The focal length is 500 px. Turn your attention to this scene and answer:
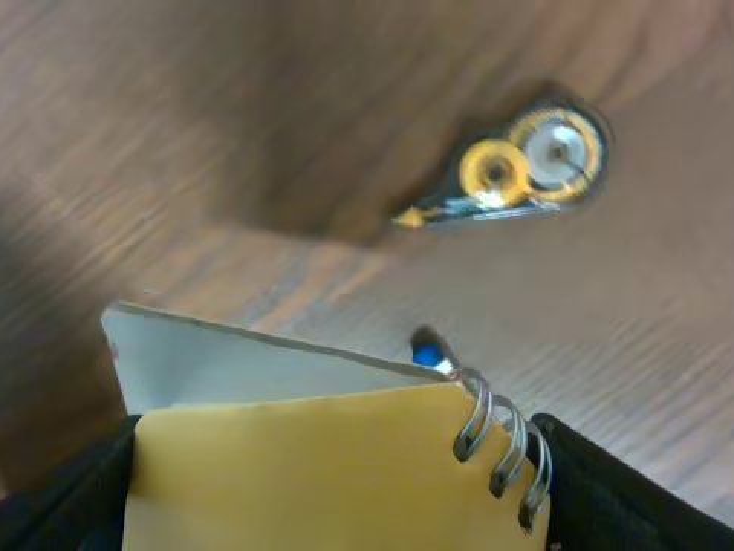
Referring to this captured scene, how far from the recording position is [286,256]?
0.23 metres

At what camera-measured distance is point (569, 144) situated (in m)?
0.22

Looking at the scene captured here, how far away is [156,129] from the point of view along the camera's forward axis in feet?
0.76

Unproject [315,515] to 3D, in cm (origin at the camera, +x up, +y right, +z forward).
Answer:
(-4.0, -0.9, 8.3)

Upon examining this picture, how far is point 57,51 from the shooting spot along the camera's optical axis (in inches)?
8.92

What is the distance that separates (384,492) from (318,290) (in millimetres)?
158

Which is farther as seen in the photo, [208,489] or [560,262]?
[560,262]

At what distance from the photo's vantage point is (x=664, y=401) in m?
0.24

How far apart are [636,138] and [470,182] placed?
8.0 cm

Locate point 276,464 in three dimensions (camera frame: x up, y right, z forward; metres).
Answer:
(-0.032, -0.015, 0.083)

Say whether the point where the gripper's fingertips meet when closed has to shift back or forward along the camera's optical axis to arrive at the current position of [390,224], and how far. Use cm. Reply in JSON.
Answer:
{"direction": "forward", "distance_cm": 13.9}

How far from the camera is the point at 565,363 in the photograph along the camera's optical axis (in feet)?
0.79

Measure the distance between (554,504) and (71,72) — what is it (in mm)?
263

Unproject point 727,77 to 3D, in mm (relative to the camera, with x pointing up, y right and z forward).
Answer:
(88, 159, 229)

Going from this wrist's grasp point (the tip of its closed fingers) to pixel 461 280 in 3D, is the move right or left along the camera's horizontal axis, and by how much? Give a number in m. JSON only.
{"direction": "right", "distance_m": 0.050}

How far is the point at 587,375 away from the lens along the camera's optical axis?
9.48 inches

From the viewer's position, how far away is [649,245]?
0.23 meters

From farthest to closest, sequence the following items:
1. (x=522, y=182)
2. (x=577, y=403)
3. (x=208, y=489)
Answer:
(x=577, y=403) → (x=522, y=182) → (x=208, y=489)

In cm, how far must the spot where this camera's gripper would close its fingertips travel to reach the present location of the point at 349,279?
14.5

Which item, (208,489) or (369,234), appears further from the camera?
(369,234)

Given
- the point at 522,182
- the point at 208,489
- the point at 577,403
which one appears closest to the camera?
the point at 208,489

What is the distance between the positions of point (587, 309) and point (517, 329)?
34 millimetres

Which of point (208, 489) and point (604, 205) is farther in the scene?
point (604, 205)

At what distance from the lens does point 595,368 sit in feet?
0.79

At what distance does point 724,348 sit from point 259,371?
22.7 centimetres

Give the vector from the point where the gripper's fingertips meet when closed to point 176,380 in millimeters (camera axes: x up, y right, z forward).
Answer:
(9, -39, 21)

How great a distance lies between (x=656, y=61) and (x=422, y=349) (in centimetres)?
16.7
